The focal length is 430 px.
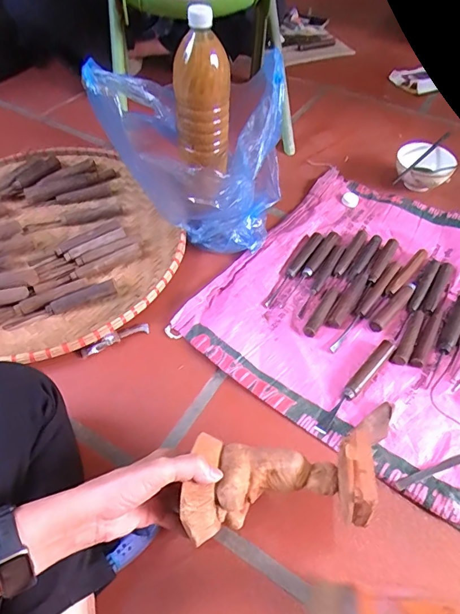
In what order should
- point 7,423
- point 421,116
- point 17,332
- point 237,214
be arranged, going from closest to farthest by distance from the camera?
point 7,423, point 17,332, point 237,214, point 421,116

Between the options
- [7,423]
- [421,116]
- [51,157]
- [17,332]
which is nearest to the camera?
[7,423]

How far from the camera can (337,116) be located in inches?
42.52

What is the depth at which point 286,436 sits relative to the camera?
0.542m

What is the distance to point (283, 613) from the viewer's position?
17.14 inches

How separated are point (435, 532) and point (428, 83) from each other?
110.8 centimetres

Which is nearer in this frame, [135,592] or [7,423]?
[7,423]

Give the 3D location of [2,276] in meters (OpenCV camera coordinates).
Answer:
(-0.357, -0.047, 0.679)

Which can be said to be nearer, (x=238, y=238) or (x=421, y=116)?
(x=238, y=238)

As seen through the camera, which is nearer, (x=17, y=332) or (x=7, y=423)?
(x=7, y=423)

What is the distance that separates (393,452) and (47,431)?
0.402 metres

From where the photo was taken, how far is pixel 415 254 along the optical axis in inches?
29.07

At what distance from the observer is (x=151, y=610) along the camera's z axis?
1.453 ft

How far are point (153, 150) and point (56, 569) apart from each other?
65.1cm

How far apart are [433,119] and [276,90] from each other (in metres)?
0.632

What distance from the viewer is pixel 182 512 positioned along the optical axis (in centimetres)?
37.7

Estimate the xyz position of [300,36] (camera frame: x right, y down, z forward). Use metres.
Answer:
(0.228, -0.876, 1.402)

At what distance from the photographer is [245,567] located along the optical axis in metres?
0.463

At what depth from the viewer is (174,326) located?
64.6 cm

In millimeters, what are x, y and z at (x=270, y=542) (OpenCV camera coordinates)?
(45, 260, 478)

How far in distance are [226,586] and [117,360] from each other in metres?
0.310

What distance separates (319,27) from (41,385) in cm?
147.5

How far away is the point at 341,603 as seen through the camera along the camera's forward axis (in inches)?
16.63
